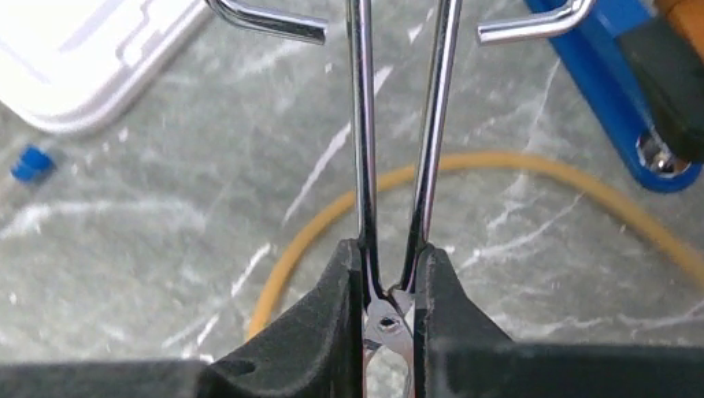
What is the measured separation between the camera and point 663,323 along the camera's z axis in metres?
0.270

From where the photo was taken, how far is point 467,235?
11.55 inches

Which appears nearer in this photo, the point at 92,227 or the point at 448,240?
the point at 448,240

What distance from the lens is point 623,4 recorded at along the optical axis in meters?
0.260

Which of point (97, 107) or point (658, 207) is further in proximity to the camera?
point (97, 107)

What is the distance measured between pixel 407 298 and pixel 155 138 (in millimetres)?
223

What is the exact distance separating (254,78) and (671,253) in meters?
0.235

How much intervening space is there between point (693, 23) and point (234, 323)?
271mm

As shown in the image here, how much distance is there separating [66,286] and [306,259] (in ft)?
0.400

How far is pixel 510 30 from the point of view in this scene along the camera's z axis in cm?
11.1

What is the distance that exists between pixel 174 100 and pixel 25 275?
11.6cm

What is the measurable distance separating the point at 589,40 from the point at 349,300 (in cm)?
22.6

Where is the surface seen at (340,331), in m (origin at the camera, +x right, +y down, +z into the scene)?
(-0.002, 0.021, 0.093)

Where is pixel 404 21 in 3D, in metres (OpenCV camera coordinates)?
(0.030, -0.098, 0.324)

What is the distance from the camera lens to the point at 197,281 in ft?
1.012

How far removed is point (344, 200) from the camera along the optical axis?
1.004 ft

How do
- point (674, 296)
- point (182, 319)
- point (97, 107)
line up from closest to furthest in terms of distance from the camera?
point (674, 296)
point (182, 319)
point (97, 107)

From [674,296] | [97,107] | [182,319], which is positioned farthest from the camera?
[97,107]

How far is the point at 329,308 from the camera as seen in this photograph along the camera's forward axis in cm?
10.4

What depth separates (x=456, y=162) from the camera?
0.992ft

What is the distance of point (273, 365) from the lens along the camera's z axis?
3.14 inches

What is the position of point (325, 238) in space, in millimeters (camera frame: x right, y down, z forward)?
(-12, 20, 304)

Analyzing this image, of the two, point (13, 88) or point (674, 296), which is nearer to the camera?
point (674, 296)
